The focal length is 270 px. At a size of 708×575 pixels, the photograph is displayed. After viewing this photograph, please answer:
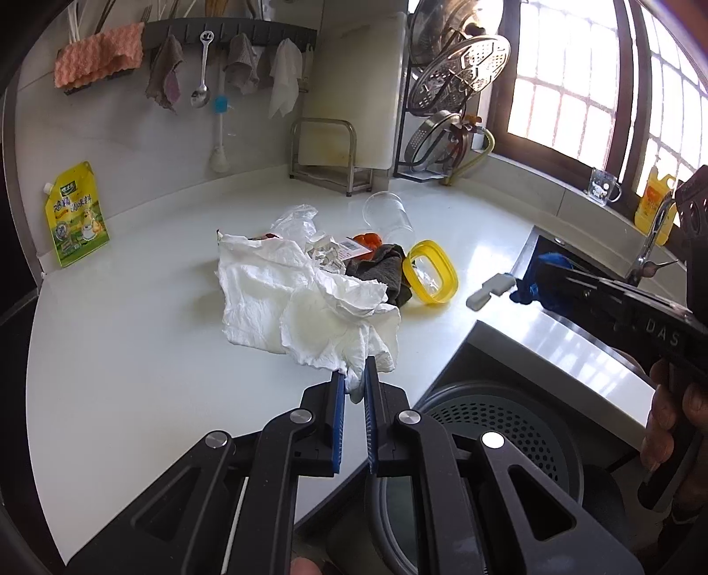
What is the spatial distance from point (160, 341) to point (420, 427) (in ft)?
0.83

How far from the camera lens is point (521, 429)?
0.952 ft

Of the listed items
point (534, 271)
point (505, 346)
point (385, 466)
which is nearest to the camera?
point (385, 466)

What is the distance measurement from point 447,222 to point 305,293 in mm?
464

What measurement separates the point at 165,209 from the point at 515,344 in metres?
0.66

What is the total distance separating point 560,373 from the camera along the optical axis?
230 millimetres

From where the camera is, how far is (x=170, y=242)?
366 mm

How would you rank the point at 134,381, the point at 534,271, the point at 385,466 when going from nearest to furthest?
the point at 385,466 < the point at 534,271 < the point at 134,381

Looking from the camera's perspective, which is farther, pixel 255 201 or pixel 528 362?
pixel 255 201

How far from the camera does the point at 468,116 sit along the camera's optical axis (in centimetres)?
60.9

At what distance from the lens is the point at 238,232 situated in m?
0.40

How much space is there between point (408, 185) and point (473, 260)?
349mm

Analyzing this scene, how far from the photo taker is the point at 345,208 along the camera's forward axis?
51.2 centimetres

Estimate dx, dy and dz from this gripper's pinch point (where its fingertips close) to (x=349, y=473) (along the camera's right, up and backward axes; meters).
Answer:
(-0.003, -0.082, -0.021)

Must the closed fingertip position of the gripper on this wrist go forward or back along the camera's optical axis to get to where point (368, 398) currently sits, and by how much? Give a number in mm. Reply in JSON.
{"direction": "back", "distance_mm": 40}

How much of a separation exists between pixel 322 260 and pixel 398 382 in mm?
129

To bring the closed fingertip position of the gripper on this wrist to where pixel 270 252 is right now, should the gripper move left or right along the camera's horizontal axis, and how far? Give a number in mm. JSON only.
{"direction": "left", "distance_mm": 43}

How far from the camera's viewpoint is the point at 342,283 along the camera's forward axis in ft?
0.44

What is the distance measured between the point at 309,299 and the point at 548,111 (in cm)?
111.3

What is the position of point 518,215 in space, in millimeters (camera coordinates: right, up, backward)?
(481, 234, -663)

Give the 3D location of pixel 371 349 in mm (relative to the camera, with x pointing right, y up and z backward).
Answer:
(8, -26, -128)

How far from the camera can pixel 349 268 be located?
271 mm

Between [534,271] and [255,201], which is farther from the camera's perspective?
[255,201]

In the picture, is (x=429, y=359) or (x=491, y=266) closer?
(x=429, y=359)

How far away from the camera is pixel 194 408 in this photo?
170 mm

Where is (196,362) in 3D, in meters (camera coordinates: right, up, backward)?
(-0.139, -0.058, -0.205)

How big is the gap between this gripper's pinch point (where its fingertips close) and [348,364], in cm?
1.1
